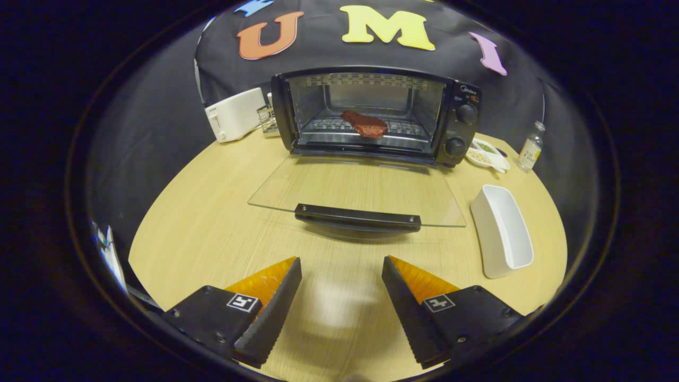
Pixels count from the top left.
Please tell me the depth of pixel (275, 196) as seen from the camera. Report lengths in m. Number only.
0.254

Distance of pixel (341, 105) from the lens? Report lengths in m. Number only.
0.434

Let me know the depth of pixel (438, 178). Report lengths in m. Number only.
0.286

depth check: pixel (348, 304) vs pixel (411, 243), which is farther
pixel (411, 243)

